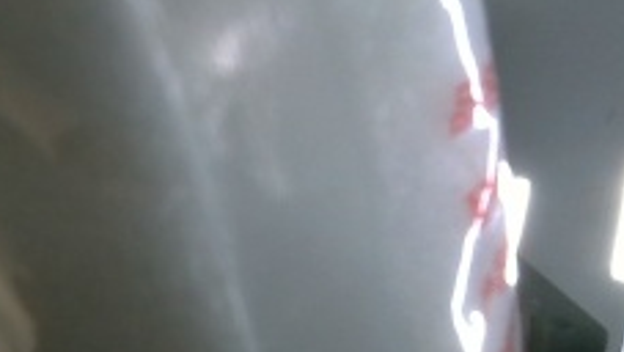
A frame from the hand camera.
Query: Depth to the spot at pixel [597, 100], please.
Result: ~186cm
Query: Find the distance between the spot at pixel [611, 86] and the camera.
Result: ~182cm
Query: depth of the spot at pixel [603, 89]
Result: ~184cm
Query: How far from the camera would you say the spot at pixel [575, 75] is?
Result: ~192cm
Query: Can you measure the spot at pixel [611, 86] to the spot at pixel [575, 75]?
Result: ~13cm
